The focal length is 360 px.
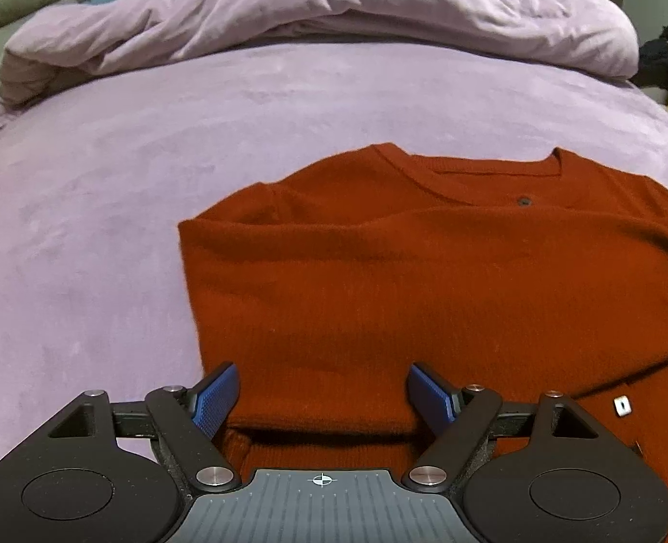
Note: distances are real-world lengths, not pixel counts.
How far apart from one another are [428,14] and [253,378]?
677mm

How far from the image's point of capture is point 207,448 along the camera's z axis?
0.222ft

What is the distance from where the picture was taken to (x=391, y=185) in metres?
0.251

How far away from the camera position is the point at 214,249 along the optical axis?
21.3cm

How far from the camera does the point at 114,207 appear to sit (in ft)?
0.864

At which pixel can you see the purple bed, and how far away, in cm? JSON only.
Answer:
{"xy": [126, 158], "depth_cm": 32.1}

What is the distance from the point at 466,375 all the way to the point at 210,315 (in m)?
0.130

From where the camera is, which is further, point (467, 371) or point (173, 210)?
point (173, 210)

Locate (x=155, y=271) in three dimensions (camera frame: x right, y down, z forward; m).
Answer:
(-0.115, -0.001, 0.214)

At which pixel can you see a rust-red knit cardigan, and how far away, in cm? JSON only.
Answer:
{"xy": [416, 278], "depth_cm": 18.6}

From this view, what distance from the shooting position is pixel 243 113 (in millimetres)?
364

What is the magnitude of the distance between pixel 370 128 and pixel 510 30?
491 millimetres

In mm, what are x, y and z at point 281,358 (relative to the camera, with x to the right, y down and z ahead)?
(-24, 39, 160)

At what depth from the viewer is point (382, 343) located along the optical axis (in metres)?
0.162

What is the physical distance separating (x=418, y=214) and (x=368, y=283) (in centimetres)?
6.1

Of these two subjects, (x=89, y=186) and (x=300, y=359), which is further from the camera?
(x=89, y=186)

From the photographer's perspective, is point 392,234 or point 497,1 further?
point 497,1

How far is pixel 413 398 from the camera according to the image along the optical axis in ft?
0.443

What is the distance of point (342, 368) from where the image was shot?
156mm
